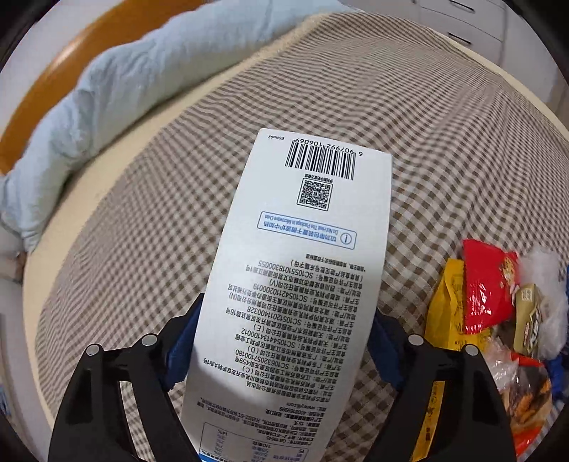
I'm wondering how far the white milk carton at [306, 256] is from the yellow wrapper at [445, 313].
1: 100 mm
2: 163 mm
1
I'm wondering how far the point at [191, 118] is from the point at [142, 77].
1: 953 mm
2: 206 mm
3: 443 mm
4: 2050 mm
2
I'm wondering how far the point at [153, 313] is from the point at [340, 362].
1: 329 mm
2: 594 mm
3: 101 mm
4: 182 mm
4
I'm wondering how far the point at [150, 275] is from the point at [280, 396].
1: 187 mm
2: 403 mm
1
Let me know the depth of the white milk carton at [306, 256].
1: 81 mm
2: 42 mm
1
Tell me whether the yellow wrapper at [445, 313] is closer to the camera than the point at [150, 275].
1: Yes
2: No
1
the depth at the point at [142, 77]?
1: 129 mm
2: 195 mm
3: 447 mm
4: 295 mm
4
